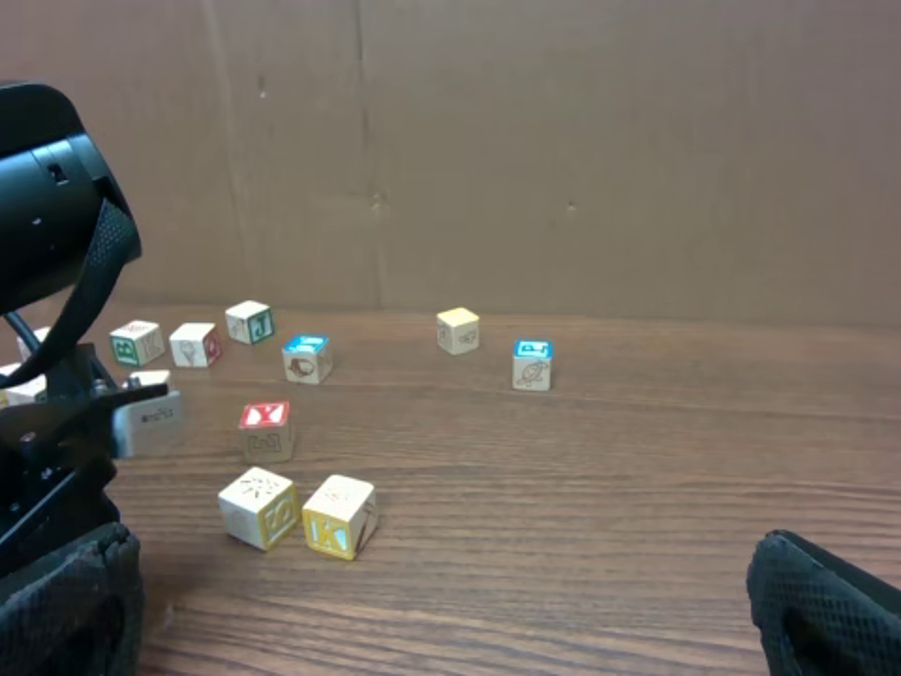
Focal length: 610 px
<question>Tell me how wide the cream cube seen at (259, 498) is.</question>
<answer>roughly 1.8 in</answer>
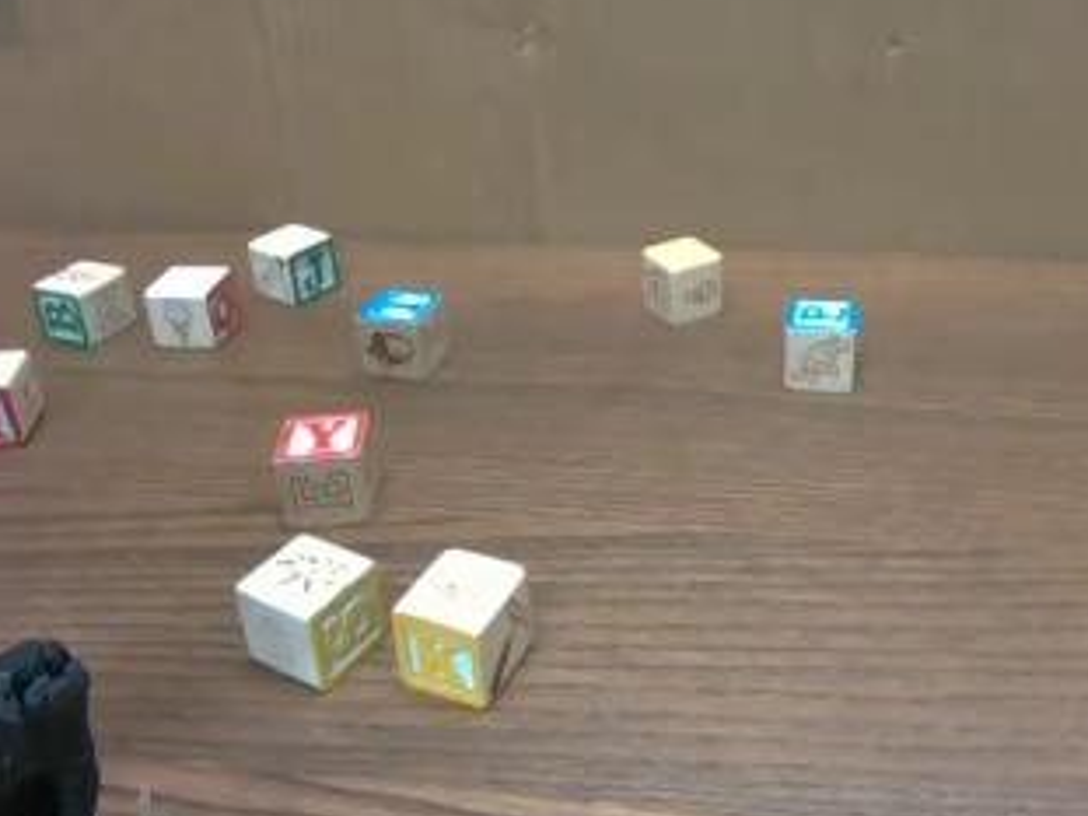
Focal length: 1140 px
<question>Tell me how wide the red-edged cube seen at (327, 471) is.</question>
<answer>roughly 1.3 in</answer>
